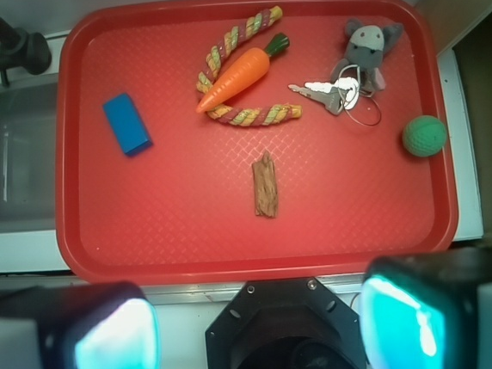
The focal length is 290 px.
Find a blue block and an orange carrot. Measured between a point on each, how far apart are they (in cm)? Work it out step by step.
Blue block: at (123, 116), depth ~ 28.5 cm
Orange carrot: at (251, 65), depth ~ 27.5 cm
Difference across the image ~ 14.0 cm
Depth difference = 28.5 - 27.5 = 1.0 cm
Total distance = sqrt(difference across the image**2 + depth difference**2) = sqrt(14.0**2 + 1.0**2) = 14.0 cm
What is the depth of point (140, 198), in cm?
28.8
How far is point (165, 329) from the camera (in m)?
0.279
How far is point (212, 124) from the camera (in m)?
0.297
